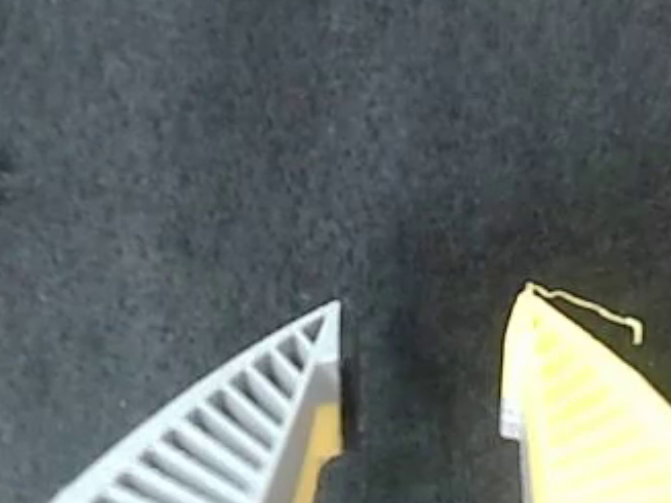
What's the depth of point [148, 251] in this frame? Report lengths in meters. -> 0.137 meters from the camera.
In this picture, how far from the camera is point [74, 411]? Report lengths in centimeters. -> That's 14.5 centimeters.
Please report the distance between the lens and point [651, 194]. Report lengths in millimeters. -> Estimated at 121 millimeters.
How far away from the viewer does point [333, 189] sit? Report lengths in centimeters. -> That's 13.0 centimeters.
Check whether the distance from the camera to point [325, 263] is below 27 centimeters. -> yes
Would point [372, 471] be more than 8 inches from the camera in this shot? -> no
